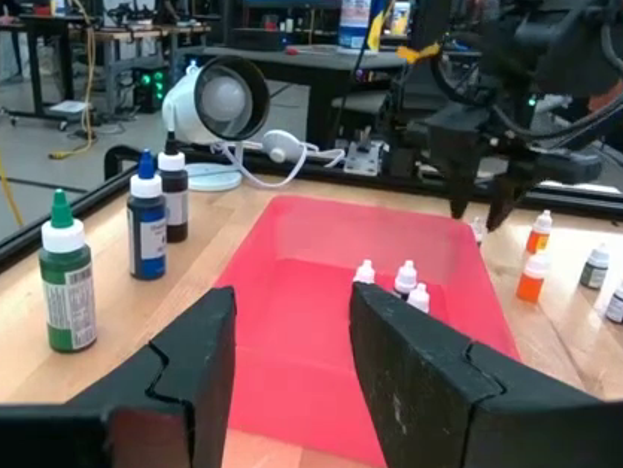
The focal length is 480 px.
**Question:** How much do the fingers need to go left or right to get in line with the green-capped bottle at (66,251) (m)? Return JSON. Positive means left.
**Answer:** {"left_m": 0.129}

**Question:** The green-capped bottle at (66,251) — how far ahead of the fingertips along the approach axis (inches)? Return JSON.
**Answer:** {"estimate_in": 7.6}

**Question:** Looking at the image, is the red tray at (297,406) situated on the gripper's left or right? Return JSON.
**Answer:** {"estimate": "right"}

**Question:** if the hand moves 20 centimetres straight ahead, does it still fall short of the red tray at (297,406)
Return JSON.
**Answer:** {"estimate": false}

